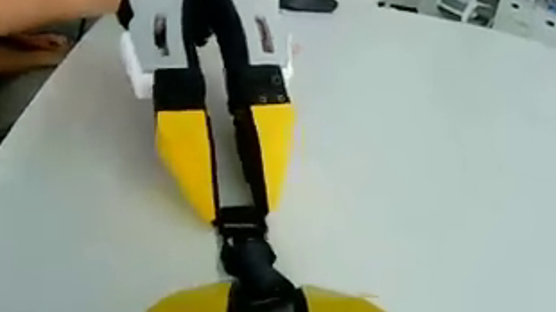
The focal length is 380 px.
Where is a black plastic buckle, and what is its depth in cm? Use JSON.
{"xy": [246, 251], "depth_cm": 13.7}
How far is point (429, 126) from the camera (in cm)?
28.2
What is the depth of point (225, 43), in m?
0.202
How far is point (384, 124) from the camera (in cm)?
27.4
